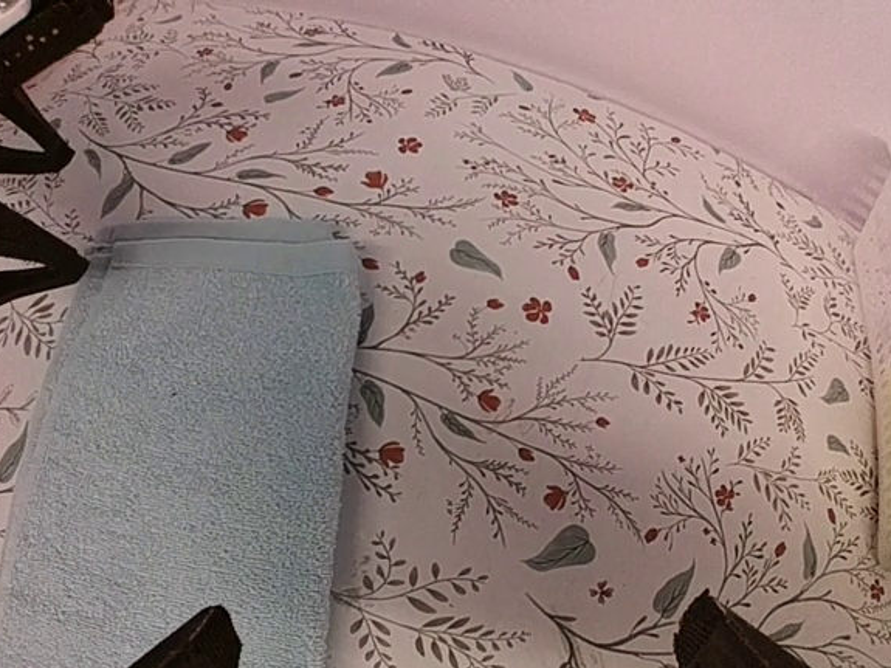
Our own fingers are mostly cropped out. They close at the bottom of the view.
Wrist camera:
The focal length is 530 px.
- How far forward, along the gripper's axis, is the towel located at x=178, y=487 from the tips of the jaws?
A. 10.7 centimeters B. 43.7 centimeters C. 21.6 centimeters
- A
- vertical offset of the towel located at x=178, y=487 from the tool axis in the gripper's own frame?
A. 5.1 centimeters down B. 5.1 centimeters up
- A
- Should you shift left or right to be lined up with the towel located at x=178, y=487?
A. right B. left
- B
